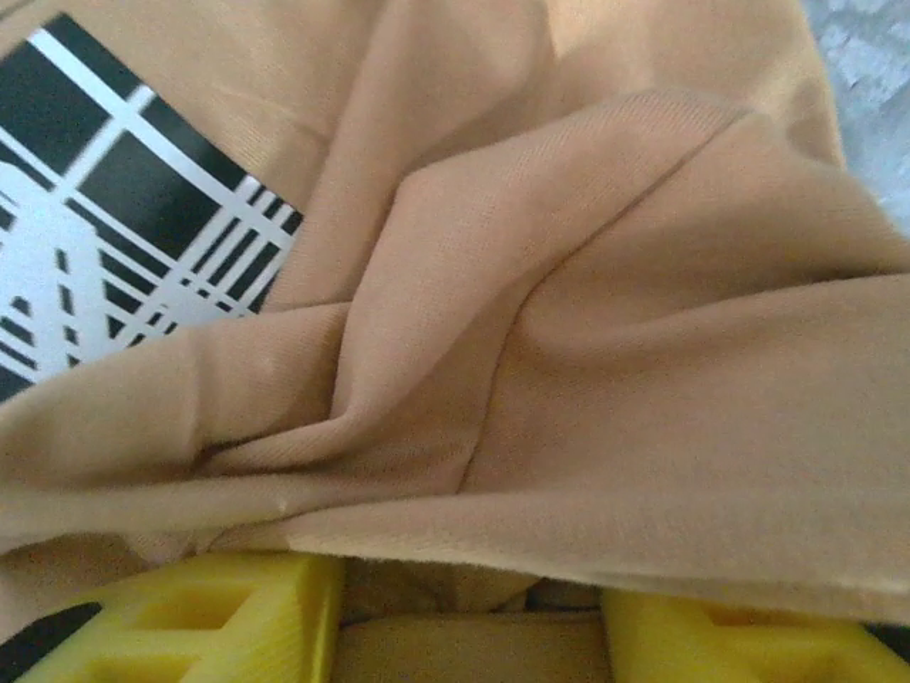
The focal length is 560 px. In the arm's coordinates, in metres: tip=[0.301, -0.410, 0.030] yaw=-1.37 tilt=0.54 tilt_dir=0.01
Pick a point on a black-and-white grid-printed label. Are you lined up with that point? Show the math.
Black-and-white grid-printed label: pixel (137, 234)
Going straight down, the gripper lands at: (469, 552)
Offset right in the image ≈ -0.047 m
Offset up in the image ≈ 0.048 m
Image right, in the arm's axes = (cos(yaw), sin(yaw)) = (cos(-1.37), sin(-1.37)) = (0.199, -0.980)
Image up, in the arm's axes = (-sin(yaw), cos(yaw)) = (0.980, 0.199)
Move = offset right × image right + offset up × image up = -0.047 × (0.199, -0.980) + 0.048 × (0.980, 0.199) = (0.038, 0.056) m
Target = tip + move = (0.301, -0.410) + (0.038, 0.056) = (0.339, -0.354) m
Distance to move = √(0.038² + 0.056²) = 0.068 m
Lined up (within 0.02 m)? 0.068 ≥ 0.02, so no
